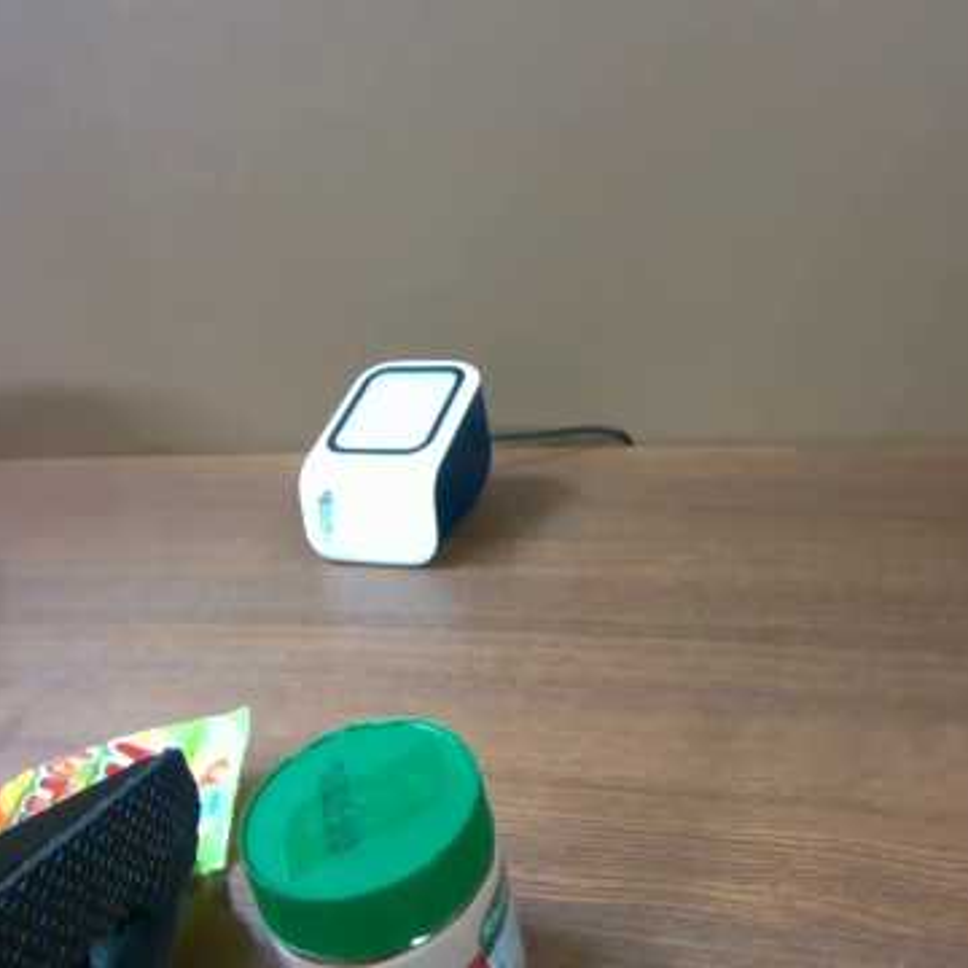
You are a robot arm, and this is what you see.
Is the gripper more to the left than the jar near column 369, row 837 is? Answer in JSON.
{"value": false}
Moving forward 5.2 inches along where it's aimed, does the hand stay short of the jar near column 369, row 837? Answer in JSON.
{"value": false}
